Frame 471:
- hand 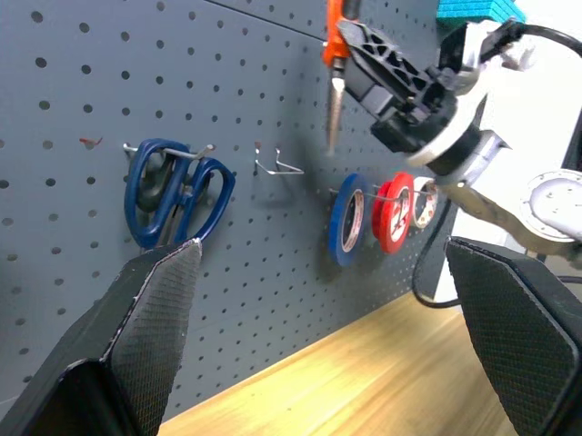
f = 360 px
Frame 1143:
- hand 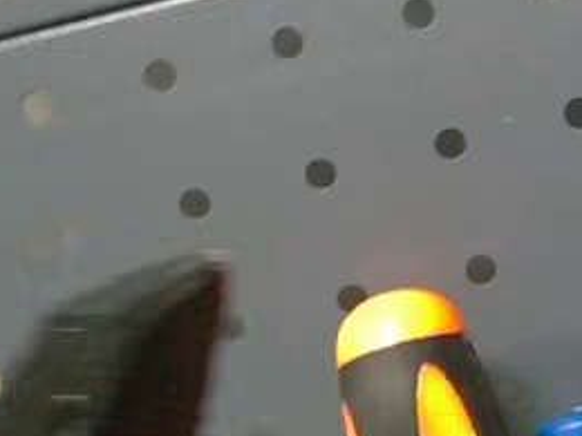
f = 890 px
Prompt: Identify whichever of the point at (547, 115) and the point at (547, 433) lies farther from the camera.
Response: The point at (547, 115)

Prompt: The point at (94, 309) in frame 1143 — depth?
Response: 87 millimeters

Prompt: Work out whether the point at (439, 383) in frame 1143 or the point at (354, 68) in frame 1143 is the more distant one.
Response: The point at (354, 68) in frame 1143

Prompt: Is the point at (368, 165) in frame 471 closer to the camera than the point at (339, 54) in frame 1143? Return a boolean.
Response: False

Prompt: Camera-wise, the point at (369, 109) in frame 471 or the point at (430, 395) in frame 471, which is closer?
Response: The point at (369, 109) in frame 471

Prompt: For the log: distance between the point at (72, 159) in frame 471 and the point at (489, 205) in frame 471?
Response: 300 millimeters

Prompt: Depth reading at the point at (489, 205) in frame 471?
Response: 276 millimeters

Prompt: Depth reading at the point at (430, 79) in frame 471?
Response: 257 millimeters

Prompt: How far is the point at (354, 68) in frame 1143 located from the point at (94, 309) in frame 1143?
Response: 131 millimeters

